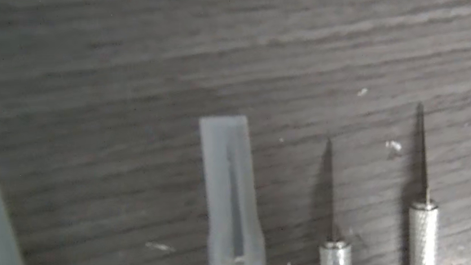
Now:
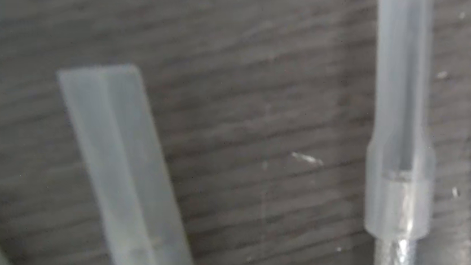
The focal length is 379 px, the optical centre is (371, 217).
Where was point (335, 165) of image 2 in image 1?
[186, 251]
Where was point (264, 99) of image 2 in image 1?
[120, 202]
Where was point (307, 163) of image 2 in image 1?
[160, 251]
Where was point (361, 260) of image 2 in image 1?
out of view
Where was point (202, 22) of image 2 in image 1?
[61, 144]
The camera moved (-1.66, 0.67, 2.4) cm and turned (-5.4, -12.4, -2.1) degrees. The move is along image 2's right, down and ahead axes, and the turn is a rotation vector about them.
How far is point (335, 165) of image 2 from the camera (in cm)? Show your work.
Same point in image 1: (186, 251)
Lens distortion: small
With the camera's turn undone = (186, 251) rotated by (5.4, 12.4, 2.1) degrees = (279, 209)
Parallax in x = 279 - 335 = -56 px
Pixels from centre = 279 - 371 = -92 px
Depth = (focal length * move right - pixels from centre * move ahead) / parallax = (379 * (-1.66) - (-92) * 2.4) / (-56) = (-629.14 - (-220.8)) / (-56) = -408.34 / (-56) = 7.3 cm
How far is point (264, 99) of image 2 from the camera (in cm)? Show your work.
Same point in image 1: (120, 202)
Lens distortion: small, but non-square pixels can throw off triangulation
Depth by eye ~ 6.8 cm
